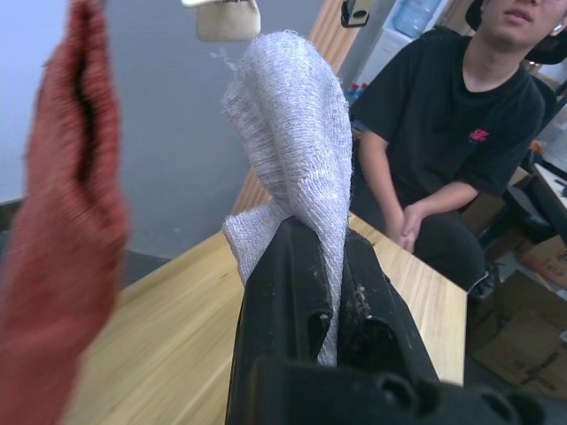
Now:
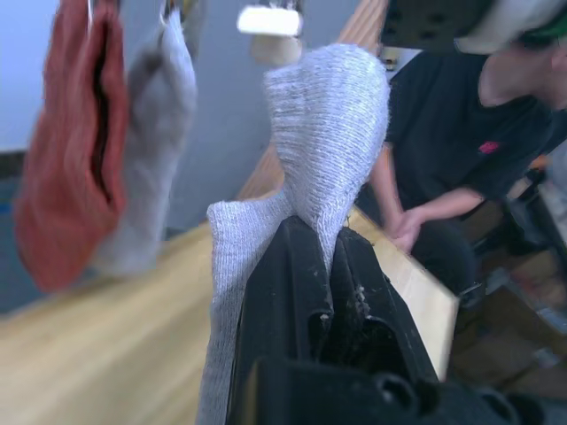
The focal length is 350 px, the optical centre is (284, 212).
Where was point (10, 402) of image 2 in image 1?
out of view
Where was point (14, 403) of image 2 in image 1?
out of view
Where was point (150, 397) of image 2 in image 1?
out of view
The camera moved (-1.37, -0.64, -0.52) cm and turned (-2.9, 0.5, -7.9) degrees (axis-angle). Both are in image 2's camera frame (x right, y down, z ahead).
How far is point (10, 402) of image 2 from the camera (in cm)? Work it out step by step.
Same point in image 1: out of view, so can't triangulate
Estimated depth ≈ 22.0 cm
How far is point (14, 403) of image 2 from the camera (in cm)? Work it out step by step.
Same point in image 1: out of view, so can't triangulate
Estimated depth ≈ 22.0 cm
